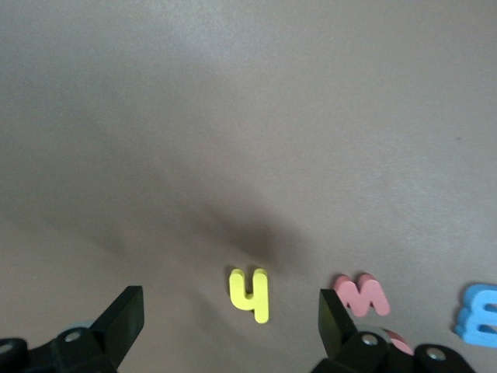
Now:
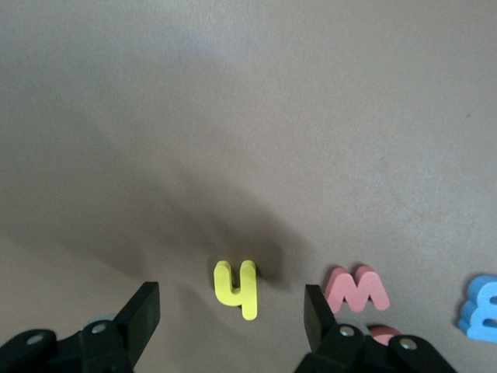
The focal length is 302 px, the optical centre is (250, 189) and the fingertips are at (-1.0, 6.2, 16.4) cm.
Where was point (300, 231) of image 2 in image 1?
[307, 242]
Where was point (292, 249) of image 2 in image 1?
[299, 258]
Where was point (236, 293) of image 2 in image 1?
[249, 299]
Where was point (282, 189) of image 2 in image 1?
[290, 204]
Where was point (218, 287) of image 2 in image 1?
[233, 293]
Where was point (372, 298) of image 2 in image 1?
[374, 304]
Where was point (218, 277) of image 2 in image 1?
[233, 283]
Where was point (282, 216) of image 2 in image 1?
[290, 228]
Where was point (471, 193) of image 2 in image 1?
[464, 209]
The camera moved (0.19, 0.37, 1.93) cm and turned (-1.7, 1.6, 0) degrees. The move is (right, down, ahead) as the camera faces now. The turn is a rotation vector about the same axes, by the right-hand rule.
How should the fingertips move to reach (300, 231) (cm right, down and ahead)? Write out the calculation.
Match in image 1: (307, 242)
Lens distortion: small
With the camera's turn undone = (307, 242) rotated by (1.7, -1.6, 0) degrees = (298, 233)
Parallax in x = 298 − 300 = -2 px, too small to triangulate
Estimated depth ≈ 16.7 cm
Right of the camera = (x − centre x) × depth / focal length = (300 − 250) × 16.7 / 302 = 2.8 cm
Down from the camera = (y − centre y) × depth / focal length = (231 − 189) × 16.7 / 302 = 2.3 cm
From the fingertips = (right, down, depth) − fingertips = (2.8, 2.3, 16.7) − (-1.0, 6.2, 16.4) = (3.8, -3.9, 0.3) cm
Between the fingers? no
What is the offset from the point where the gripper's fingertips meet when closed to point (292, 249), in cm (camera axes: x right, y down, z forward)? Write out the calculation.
Match in image 1: (299, 258)
Lens distortion: small
With the camera's turn undone = (299, 258) rotated by (1.7, -1.6, 0) degrees = (290, 248)
Parallax in x = 290 − 292 = -2 px, too small to triangulate
Estimated depth ≈ 17.0 cm
Right of the camera = (x − centre x) × depth / focal length = (292 − 250) × 17.0 / 302 = 2.4 cm
Down from the camera = (y − centre y) × depth / focal length = (249 − 189) × 17.0 / 302 = 3.4 cm
From the fingertips = (right, down, depth) − fingertips = (2.4, 3.4, 17.0) − (-1.0, 6.2, 16.4) = (3.4, -2.8, 0.6) cm
Between the fingers? no
